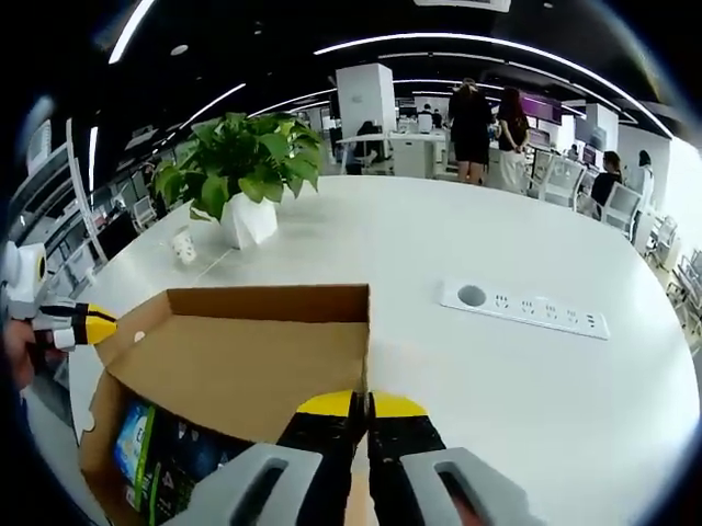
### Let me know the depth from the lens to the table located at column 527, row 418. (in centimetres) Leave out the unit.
15.5

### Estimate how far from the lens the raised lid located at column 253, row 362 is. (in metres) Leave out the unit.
0.182

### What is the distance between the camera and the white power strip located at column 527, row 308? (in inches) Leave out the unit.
10.3

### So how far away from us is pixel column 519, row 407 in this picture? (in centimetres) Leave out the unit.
16.7

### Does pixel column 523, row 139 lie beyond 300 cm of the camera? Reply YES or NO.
NO.

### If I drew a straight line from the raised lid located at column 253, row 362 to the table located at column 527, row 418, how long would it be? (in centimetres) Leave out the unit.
26.7

